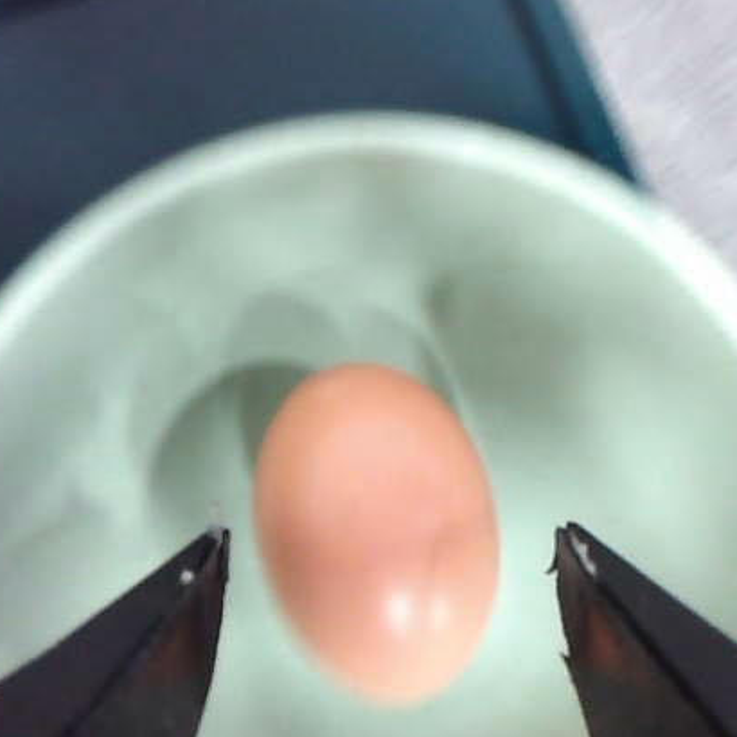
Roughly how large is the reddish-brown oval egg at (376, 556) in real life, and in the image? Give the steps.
Physical size ~ 5.8 cm
Edge pixels: (376, 365), (376, 700)
Size in the image = 700 - 365 = 335 px
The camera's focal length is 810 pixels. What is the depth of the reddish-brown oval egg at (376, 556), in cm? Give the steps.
Distance = focal length * physical size / size in the image = 810 * 5.8 / 335 = 14.0 cm
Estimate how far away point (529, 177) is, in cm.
12.8
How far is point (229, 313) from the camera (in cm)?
15.9
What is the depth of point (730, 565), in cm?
13.8
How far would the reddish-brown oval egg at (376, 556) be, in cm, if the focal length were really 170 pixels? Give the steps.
Distance = focal length * physical size / size in the image = 170 * 5.8 / 335 = 2.9 cm
